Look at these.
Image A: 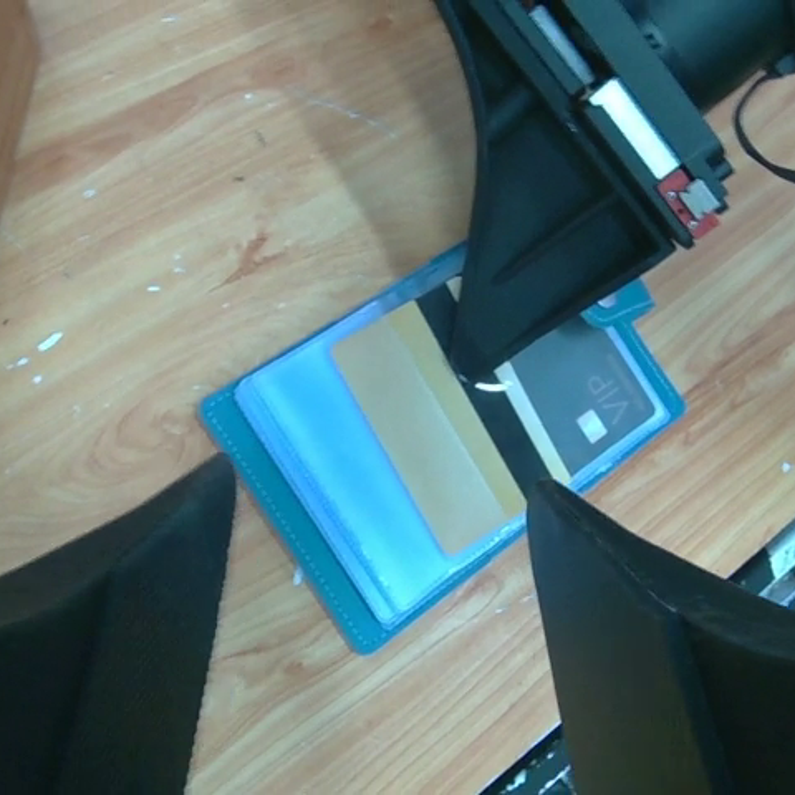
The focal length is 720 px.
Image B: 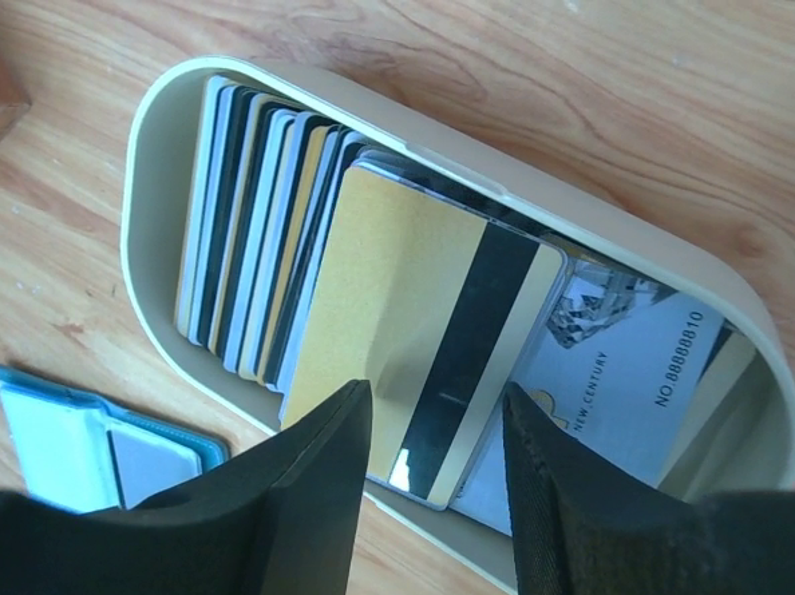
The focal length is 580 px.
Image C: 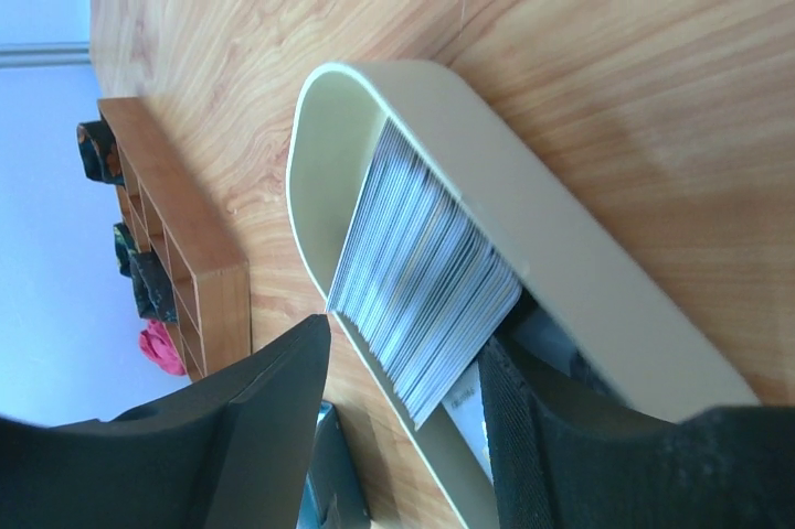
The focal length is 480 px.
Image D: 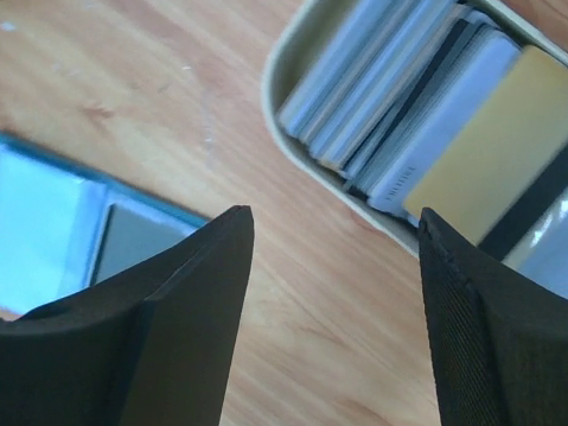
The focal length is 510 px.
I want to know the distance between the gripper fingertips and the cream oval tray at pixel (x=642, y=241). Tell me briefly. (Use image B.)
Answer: 6.4 centimeters.
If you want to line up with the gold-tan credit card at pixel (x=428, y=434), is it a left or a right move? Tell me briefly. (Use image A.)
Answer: That's right.
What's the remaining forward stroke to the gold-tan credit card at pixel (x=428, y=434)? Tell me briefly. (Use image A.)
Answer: Close to 7.1 centimeters.
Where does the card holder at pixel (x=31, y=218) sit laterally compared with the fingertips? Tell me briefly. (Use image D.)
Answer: Maybe 17.8 centimeters left.
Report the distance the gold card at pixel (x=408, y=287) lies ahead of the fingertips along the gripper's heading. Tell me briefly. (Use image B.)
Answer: Roughly 1.5 centimeters ahead of the tips.
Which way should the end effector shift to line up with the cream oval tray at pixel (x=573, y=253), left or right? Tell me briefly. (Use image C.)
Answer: right
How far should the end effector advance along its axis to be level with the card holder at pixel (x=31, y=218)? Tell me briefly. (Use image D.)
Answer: 7.6 centimeters along the approach axis.
